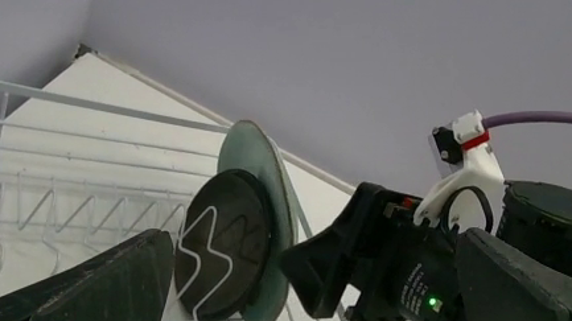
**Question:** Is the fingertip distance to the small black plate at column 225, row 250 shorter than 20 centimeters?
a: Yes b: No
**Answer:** b

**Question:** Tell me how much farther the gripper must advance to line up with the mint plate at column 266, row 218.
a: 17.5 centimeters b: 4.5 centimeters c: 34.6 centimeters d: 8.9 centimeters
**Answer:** a

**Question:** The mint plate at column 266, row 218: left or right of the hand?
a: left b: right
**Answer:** a

